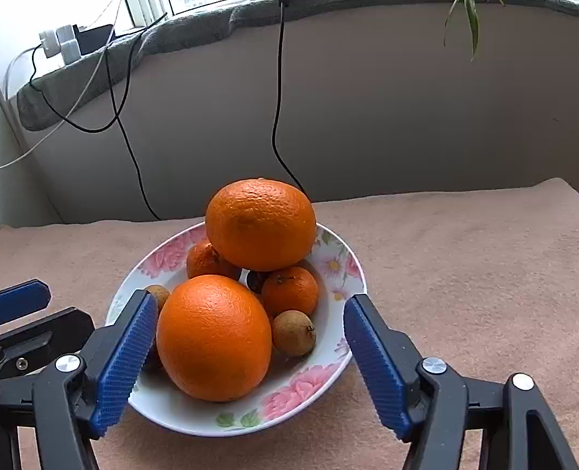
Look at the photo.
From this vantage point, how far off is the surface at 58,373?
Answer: 6.4 cm
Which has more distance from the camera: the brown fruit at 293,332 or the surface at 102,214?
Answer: The surface at 102,214
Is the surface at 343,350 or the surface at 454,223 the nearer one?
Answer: The surface at 343,350
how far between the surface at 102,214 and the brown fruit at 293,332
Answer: 50.7 cm
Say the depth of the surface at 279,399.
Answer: 16.2 cm
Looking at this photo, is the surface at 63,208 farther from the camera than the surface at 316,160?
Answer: Yes
